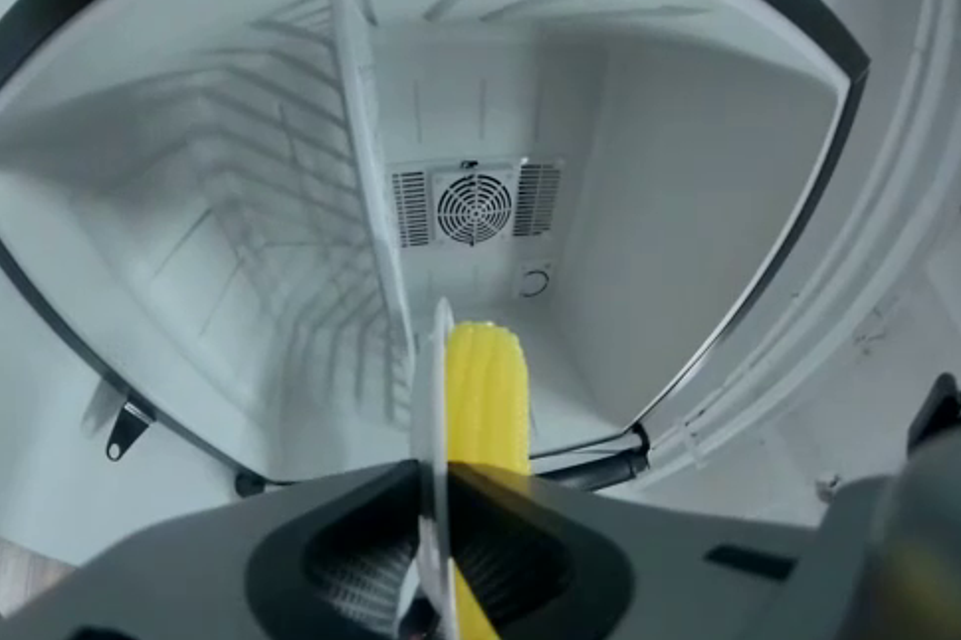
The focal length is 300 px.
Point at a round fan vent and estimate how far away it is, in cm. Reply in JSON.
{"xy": [472, 209], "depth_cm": 30.8}
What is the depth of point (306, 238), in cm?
30.9
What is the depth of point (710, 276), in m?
0.176
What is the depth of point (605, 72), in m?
0.215
